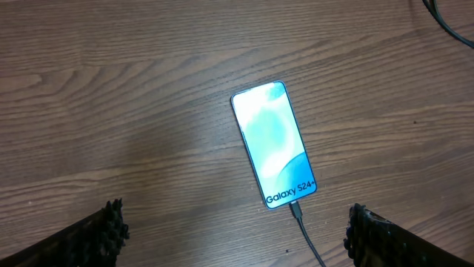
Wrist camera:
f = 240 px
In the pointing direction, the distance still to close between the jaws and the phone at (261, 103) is 230 mm.
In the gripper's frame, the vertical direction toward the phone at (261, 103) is down.
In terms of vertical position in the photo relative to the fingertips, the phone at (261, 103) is further up.
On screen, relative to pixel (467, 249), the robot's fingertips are higher.
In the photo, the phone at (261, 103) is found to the right of the gripper.
